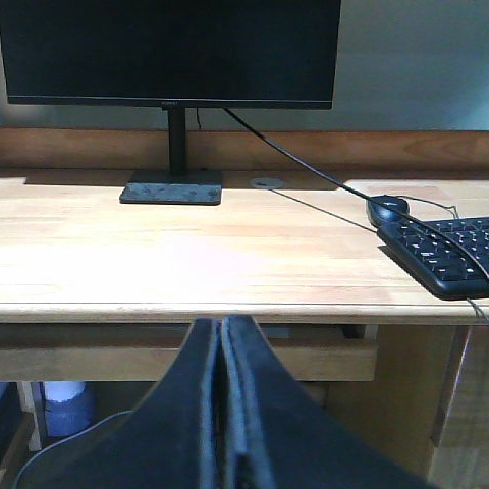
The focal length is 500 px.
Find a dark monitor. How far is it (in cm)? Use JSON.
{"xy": [167, 51], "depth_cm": 81.2}
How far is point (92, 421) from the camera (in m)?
1.395
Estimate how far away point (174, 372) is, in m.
0.090
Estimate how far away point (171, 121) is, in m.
0.940
